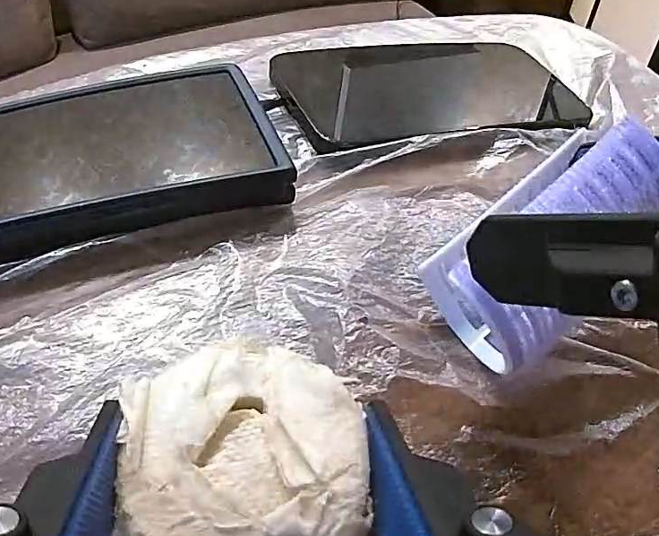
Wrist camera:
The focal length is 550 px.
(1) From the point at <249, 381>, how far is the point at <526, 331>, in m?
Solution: 0.066 m
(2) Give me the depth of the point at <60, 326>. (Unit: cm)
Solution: 13.3 cm
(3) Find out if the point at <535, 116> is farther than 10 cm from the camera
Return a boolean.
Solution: true
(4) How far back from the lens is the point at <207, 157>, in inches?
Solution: 6.4 in
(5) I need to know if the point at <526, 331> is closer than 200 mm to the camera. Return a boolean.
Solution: true
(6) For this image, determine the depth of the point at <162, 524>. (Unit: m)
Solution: 0.088 m
